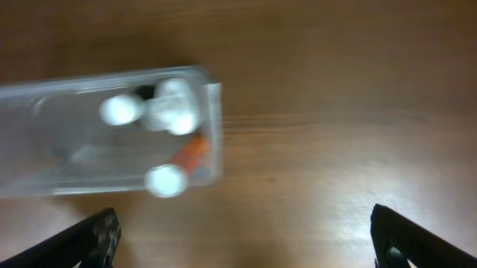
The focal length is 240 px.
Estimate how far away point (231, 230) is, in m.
0.402
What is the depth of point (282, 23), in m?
0.325
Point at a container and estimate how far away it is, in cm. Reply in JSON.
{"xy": [70, 155], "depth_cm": 39.9}
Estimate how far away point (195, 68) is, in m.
0.349
